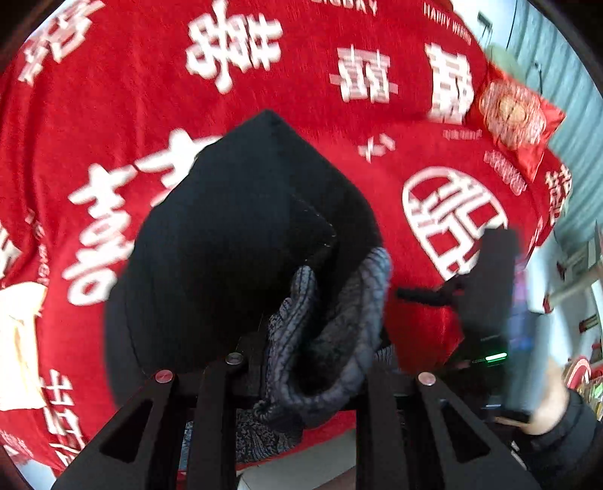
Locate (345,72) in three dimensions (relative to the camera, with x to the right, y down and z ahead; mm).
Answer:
(116, -436, 412)

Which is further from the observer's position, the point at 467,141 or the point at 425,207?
the point at 467,141

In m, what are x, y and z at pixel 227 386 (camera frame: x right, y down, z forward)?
(-0.023, 0.043, 0.066)

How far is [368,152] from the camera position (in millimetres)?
480

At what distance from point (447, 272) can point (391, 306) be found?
4.58 inches

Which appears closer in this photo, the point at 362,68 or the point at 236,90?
the point at 236,90

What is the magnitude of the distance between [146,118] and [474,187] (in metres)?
0.669

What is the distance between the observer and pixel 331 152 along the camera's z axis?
1.421 feet

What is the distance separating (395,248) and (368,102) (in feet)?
1.364

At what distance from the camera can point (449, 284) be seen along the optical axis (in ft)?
0.551

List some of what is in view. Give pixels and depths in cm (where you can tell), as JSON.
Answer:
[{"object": "red patterned cushion", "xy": [516, 116]}, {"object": "red blanket", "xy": [338, 120], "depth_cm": 48.0}]

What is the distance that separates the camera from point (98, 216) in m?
0.337

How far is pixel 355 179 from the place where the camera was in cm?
37.8

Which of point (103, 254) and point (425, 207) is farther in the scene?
point (425, 207)

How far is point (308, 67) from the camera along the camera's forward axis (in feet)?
1.223

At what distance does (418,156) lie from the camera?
1.462 ft

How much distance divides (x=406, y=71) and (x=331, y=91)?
0.255m

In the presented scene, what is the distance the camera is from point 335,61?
390 mm
